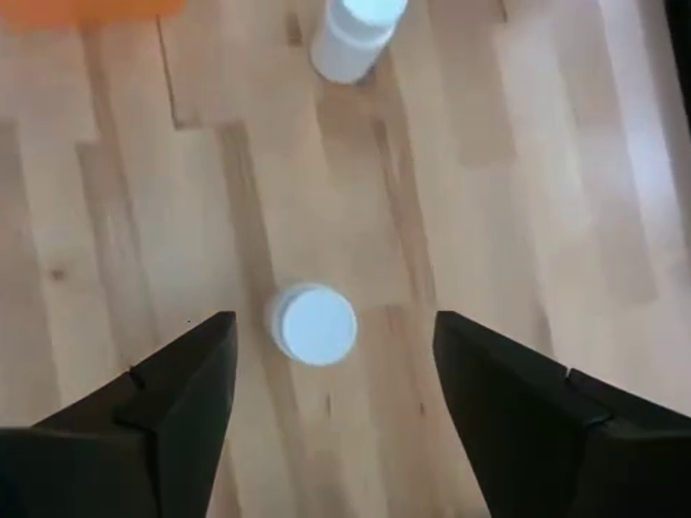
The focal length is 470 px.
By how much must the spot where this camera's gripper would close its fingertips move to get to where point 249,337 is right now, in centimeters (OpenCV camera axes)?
(-5.9, 2.9, 17.2)

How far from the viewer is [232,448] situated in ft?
0.913

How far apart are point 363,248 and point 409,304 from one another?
4.8 centimetres

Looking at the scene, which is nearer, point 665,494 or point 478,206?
point 665,494

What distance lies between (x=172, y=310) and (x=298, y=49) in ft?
0.594

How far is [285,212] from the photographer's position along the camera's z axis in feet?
0.946

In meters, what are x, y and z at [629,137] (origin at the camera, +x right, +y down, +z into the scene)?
(0.203, -0.087, 0.352)

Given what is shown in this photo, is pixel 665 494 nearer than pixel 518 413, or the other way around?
pixel 665 494

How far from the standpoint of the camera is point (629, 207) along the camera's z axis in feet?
1.153

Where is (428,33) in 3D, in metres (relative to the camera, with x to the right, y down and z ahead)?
(0.054, -0.150, 0.316)

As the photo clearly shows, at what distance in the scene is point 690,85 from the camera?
1.173 feet

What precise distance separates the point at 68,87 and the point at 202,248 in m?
0.122

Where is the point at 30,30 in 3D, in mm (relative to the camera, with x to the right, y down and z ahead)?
(-183, -133, 253)

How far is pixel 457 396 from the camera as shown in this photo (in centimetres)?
9.5

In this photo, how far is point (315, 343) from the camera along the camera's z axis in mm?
215

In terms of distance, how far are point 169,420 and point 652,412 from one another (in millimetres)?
65

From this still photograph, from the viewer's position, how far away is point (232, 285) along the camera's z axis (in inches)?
10.98

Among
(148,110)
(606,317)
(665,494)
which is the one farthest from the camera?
(606,317)

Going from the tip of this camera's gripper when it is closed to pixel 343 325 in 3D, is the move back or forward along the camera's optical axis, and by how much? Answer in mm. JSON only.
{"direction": "forward", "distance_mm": 109}

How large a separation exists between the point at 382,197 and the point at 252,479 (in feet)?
0.637

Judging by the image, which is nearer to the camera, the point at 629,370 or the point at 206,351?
the point at 206,351

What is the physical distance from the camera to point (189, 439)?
7.2 cm

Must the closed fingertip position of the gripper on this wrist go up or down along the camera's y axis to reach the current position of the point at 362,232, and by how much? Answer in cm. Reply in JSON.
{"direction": "up", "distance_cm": 3.6}

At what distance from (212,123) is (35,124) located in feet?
0.332

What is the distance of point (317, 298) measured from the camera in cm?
21.6

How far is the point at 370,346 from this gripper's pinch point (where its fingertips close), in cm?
19.6

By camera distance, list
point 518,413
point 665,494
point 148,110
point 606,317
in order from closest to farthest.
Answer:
1. point 665,494
2. point 518,413
3. point 148,110
4. point 606,317
